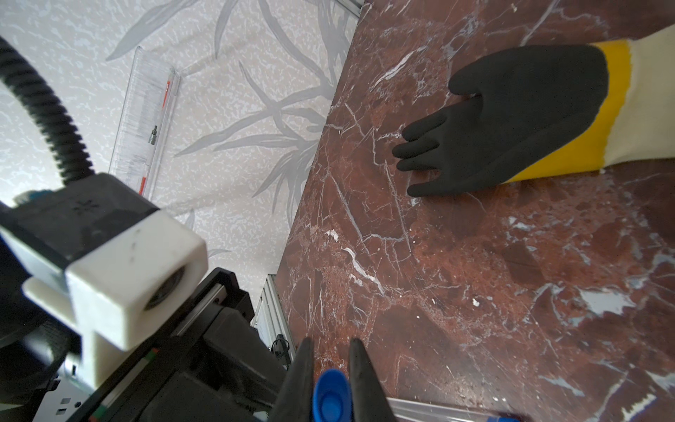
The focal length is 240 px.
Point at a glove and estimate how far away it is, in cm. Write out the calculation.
Location: (552, 95)
Edges: (526, 46), (548, 176)
Apparent span = √((548 - 526)² + (176 - 46)²) = 132 px
True span ≈ 10.2 cm
Depth = focal length · true span / apparent span = 240 · 10.2 / 132 = 18.5 cm
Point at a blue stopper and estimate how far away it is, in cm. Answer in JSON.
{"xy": [331, 399], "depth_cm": 7.3}
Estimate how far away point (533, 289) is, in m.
0.18
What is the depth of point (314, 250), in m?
0.50
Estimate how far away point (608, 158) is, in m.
0.15
